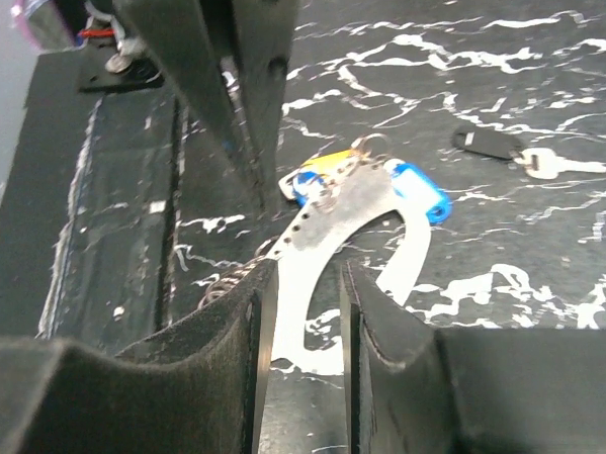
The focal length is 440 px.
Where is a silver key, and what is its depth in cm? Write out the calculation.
Position in the image: (544, 165)
Opposite edges: (518, 163), (604, 163)
Apparent size = 604 - 518 = 86 px
True size ~ 5.9 cm
Depth = focal length * true size / apparent size = 440 * 5.9 / 86 = 30.2 cm
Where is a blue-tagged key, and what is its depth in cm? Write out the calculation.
Position in the image: (413, 185)
Opposite edges: (388, 162), (446, 216)
Apparent size = sqrt((446 - 388)**2 + (216 - 162)**2) = 79 px
True size ~ 5.5 cm
Depth = focal length * true size / apparent size = 440 * 5.5 / 79 = 30.6 cm
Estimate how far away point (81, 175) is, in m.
0.316
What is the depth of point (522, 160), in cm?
30.4
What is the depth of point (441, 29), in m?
0.372
